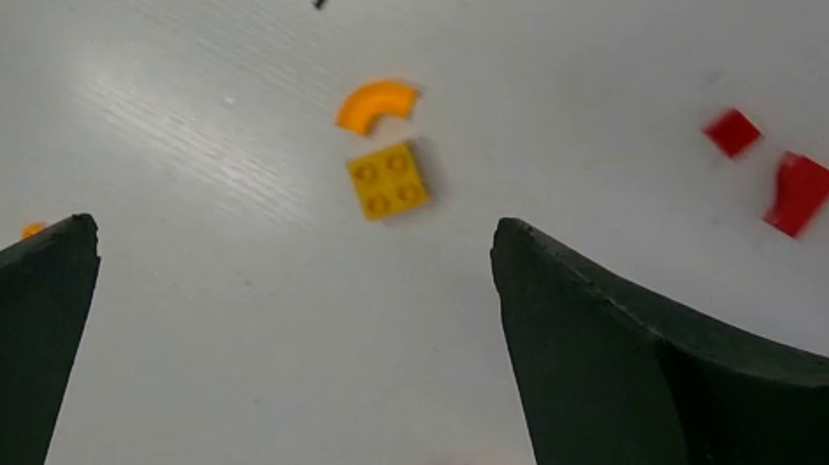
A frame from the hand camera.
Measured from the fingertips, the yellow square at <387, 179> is 191 mm away.
